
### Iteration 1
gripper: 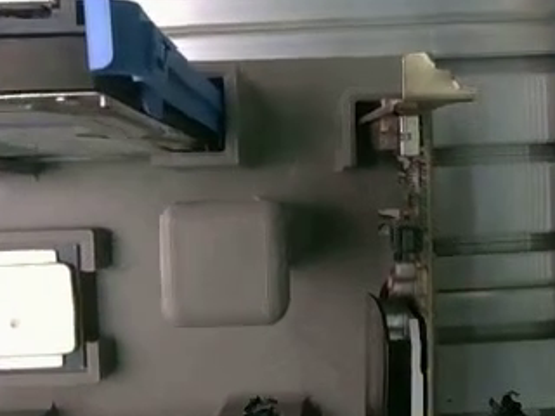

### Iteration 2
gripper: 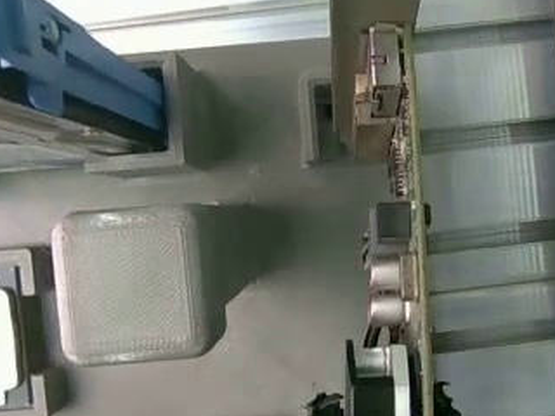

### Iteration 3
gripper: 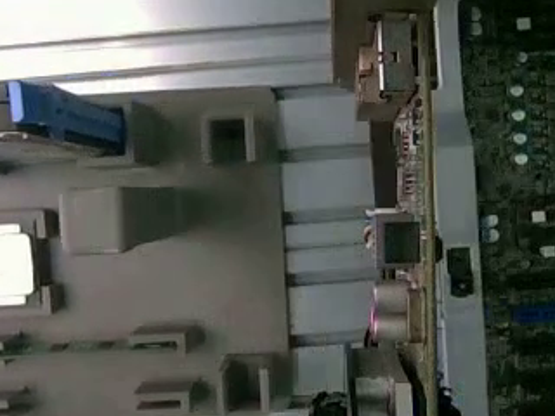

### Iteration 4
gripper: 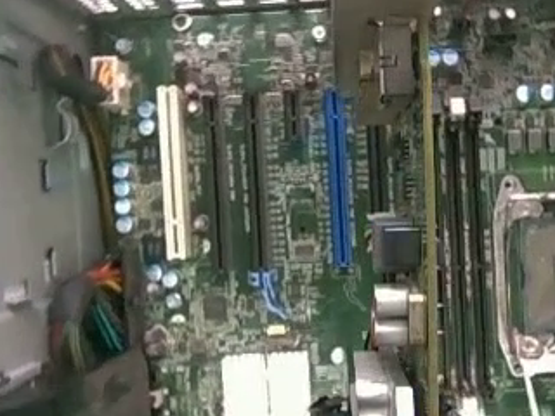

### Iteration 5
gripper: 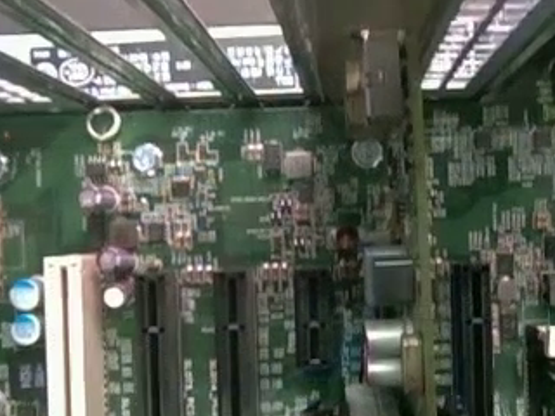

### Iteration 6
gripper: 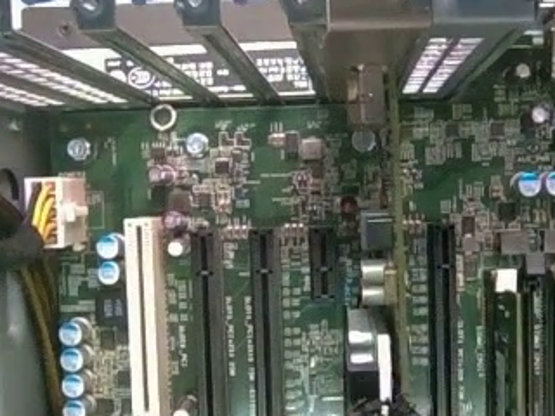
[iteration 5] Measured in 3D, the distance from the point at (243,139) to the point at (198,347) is 5.7 cm.
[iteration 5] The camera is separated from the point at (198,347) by 18.4 cm.
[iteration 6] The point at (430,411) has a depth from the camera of 23.6 cm.
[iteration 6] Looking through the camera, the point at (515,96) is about 23.1 cm away.
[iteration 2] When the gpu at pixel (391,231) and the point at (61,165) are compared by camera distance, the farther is the point at (61,165).
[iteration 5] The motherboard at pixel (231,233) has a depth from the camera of 18.4 cm.
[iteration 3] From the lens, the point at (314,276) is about 44.2 cm away.
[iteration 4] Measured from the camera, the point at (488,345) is 33.9 cm away.
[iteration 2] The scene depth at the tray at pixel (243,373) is 27.0 cm.
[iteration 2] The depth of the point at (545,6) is 26.1 cm.
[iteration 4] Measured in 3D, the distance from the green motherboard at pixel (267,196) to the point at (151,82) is 8.4 cm.
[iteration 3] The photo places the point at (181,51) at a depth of 44.5 cm.
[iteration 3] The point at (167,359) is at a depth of 44.3 cm.
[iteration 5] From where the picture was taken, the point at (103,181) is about 18.8 cm away.
